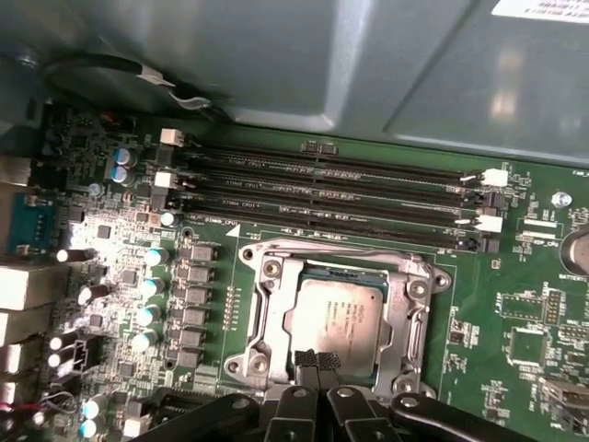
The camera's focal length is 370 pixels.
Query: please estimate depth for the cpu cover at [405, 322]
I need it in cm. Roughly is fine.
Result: 17 cm
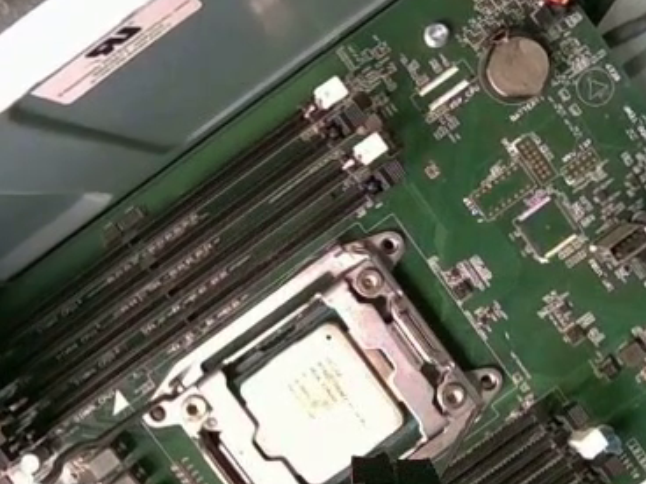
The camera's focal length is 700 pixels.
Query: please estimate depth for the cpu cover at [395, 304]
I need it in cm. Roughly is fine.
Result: 22 cm
